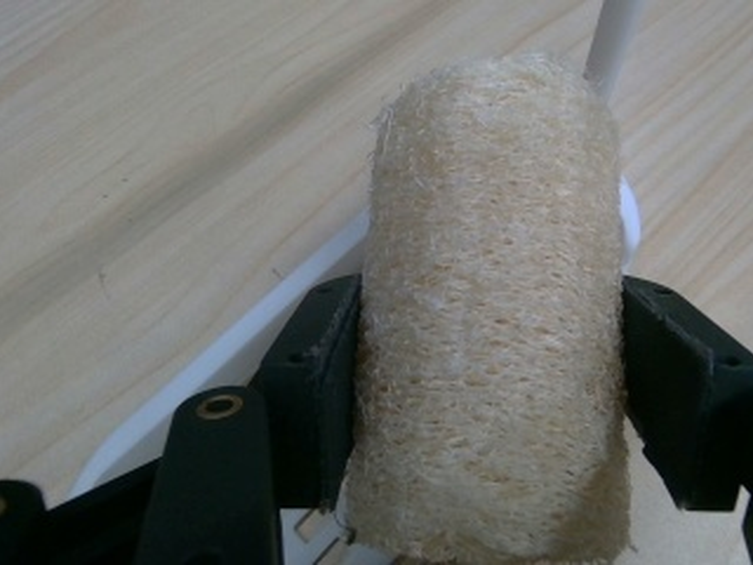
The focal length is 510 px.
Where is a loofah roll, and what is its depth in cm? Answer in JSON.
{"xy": [488, 483], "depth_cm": 6.9}
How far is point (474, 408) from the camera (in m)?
0.071
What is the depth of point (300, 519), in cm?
12.1
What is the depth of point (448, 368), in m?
0.073
